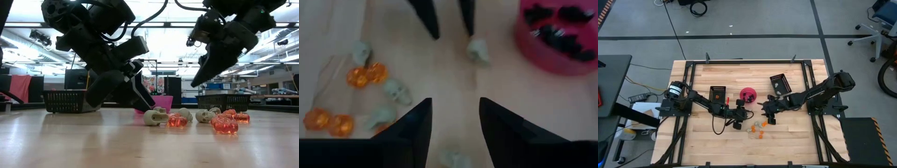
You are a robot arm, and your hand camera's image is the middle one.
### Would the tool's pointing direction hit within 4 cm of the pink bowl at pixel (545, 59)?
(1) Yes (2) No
2

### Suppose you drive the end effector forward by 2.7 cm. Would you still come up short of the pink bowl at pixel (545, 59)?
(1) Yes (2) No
1

